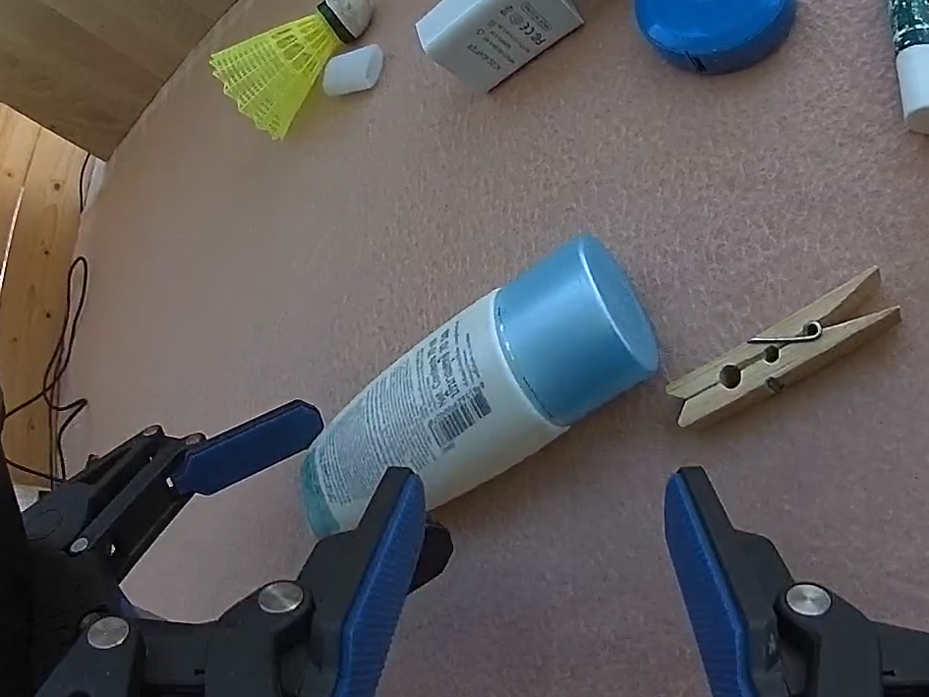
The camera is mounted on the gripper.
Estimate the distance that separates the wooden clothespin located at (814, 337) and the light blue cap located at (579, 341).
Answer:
52mm
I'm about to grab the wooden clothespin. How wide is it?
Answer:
14mm
